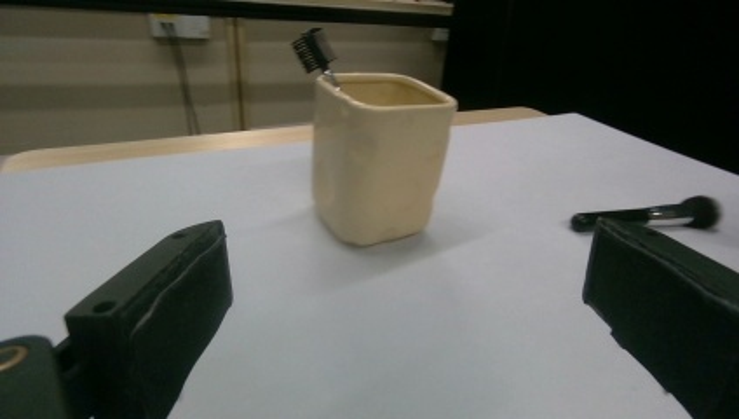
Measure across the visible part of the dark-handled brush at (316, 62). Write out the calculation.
Real size ≈ 2.3 cm
Endpoints: (305, 68), (333, 54)
Apparent size = √((333 - 305)² + (68 - 54)²) = 31 px
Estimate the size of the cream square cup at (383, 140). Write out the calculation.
Real size ≈ 13.2 cm
Endpoints: (378, 241), (387, 73)
Apparent size = √((387 - 378)² + (241 - 73)²) = 168 px
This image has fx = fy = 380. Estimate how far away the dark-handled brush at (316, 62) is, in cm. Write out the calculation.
Distance from the camera = focal length · real size / apparent size = 380 · 2.3 / 31 = 28.2 cm
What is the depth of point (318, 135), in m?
0.275
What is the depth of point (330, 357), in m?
0.204
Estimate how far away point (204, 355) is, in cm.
19.6
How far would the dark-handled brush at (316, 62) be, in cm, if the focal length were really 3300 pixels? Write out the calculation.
Distance from the camera = focal length · real size / apparent size = 3300 · 2.3 / 31 = 244.8 cm
